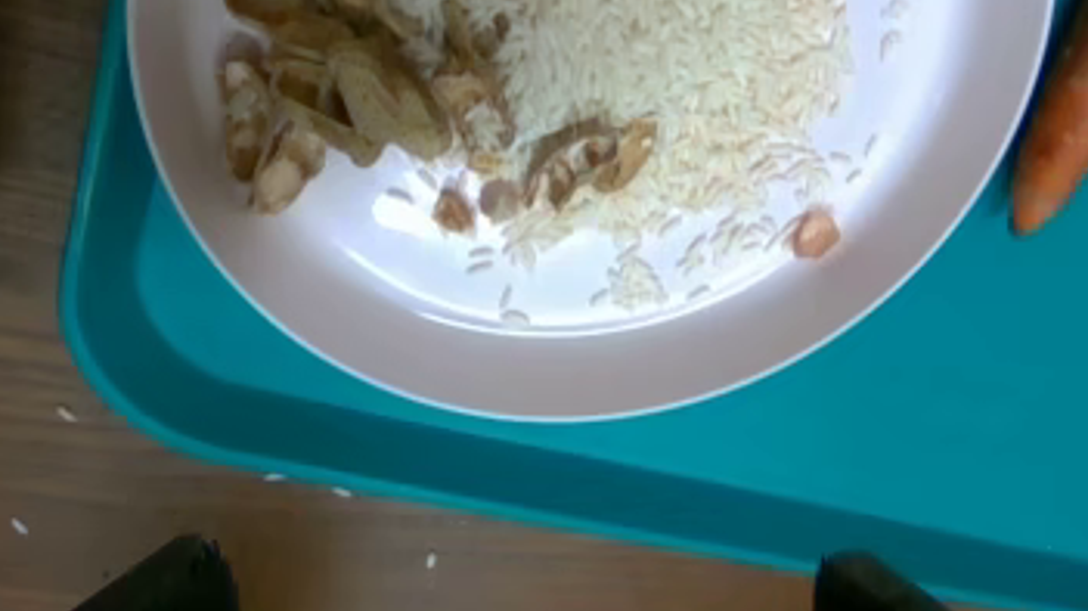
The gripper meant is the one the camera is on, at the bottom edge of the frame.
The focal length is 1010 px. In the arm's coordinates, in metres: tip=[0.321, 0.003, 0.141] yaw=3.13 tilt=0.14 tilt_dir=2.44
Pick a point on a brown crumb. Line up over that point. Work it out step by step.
Brown crumb: at (816, 234)
Spot straight below the gripper: (460, 82)
Gap right in the picture: about 0.088 m
Gap up in the picture: about -0.049 m
Picture right, in the arm's axes = (cos(yaw), sin(yaw)) = (cos(3.13), sin(3.13)) = (-1.000, 0.012)
Picture up, in the arm's axes = (-sin(yaw), cos(yaw)) = (-0.012, -1.000)
Move = gap right * picture right + gap up * picture up = 0.088 * (-1.000, 0.012) + (-0.049) * (-0.012, -1.000) = (-0.087, 0.050) m
Target = tip + move = (0.321, 0.003) + (-0.087, 0.050) = (0.234, 0.053) m
Length of the move = sqrt((-0.087)^2 + 0.050^2) = 0.100 m
Lined up to begin with (within 0.02 m)? 0.100 >= 0.02, so no
